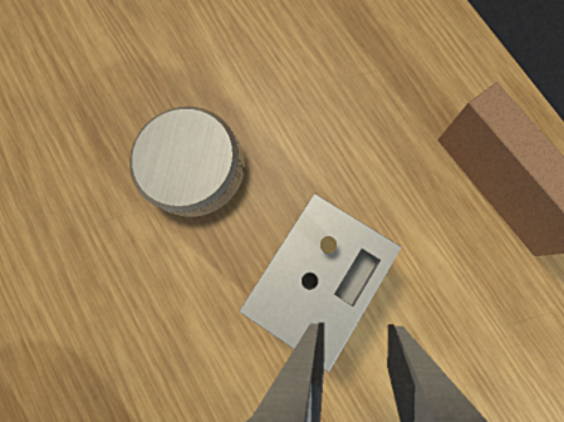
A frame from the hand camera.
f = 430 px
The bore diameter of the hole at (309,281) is 11 millimeters.
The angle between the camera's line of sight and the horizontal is 80 deg.
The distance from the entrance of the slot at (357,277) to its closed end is 20 millimeters.
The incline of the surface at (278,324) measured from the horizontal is 0 deg.
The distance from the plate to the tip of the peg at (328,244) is 12 millimeters.
